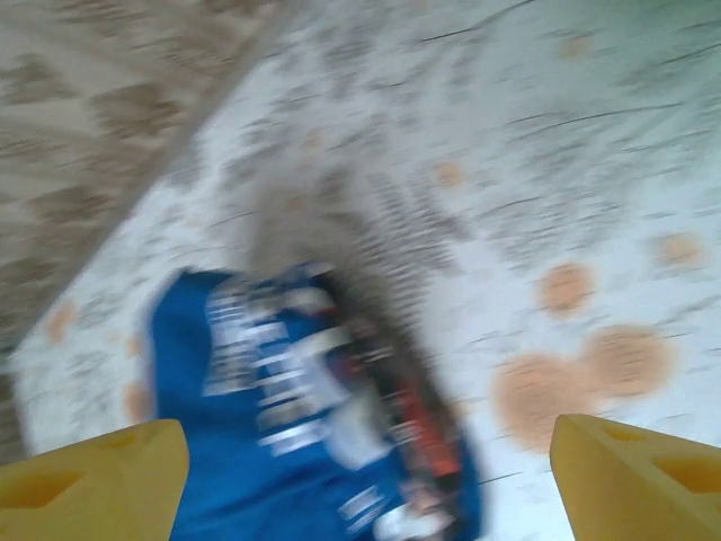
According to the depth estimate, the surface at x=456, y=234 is 22.7 cm from the camera.
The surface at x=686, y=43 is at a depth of 17.1 cm.
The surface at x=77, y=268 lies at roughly 47.7 cm from the camera.
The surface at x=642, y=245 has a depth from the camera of 18.1 cm.
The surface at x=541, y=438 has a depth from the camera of 20.6 cm.
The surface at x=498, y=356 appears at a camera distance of 21.7 cm.
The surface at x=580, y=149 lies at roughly 19.3 cm from the camera.
